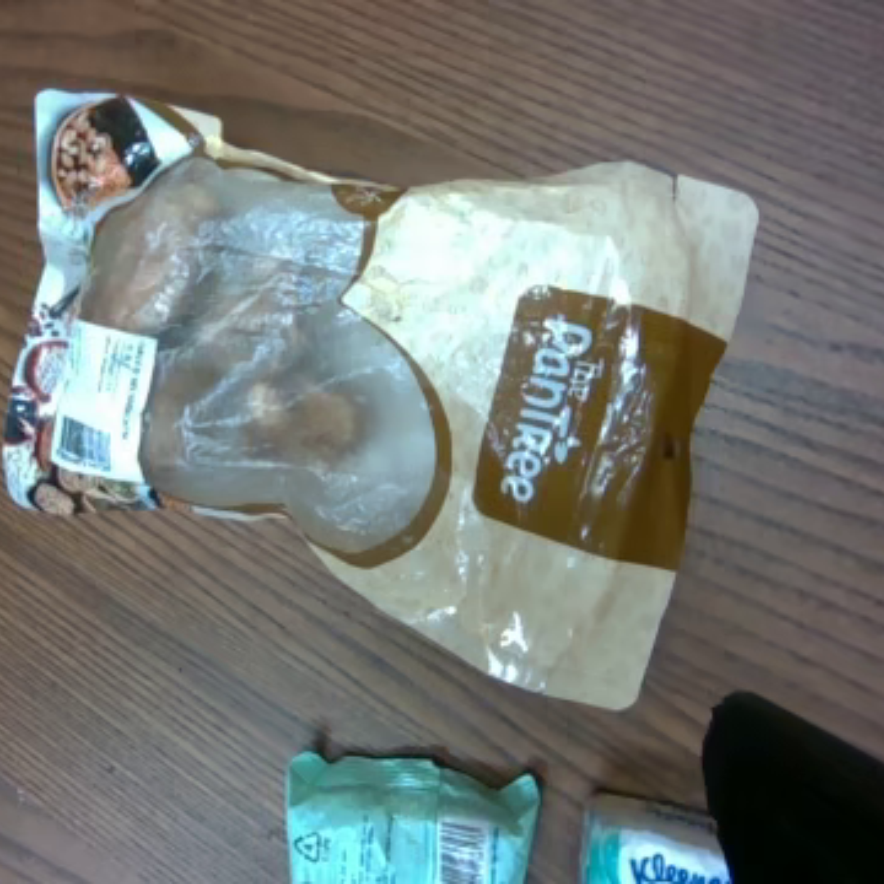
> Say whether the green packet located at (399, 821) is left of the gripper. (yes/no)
No.
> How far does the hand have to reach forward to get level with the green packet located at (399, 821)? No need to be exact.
Around 0.10 metres to go.
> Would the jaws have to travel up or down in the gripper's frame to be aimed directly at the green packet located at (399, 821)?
Go down.
